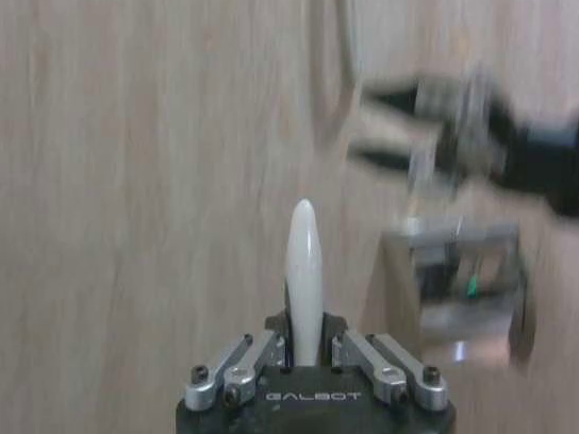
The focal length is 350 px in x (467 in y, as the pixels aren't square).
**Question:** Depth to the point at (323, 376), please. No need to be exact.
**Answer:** That's 0.14 m.

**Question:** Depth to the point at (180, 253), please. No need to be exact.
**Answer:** That's 0.45 m.

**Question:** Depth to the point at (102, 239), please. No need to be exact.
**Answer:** That's 0.45 m.

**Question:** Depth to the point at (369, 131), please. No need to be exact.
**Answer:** That's 0.47 m.

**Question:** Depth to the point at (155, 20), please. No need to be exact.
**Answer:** That's 0.46 m.

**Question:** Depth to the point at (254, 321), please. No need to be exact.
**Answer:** That's 0.45 m.

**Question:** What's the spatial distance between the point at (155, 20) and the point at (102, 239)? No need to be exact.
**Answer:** My estimate is 0.23 m.

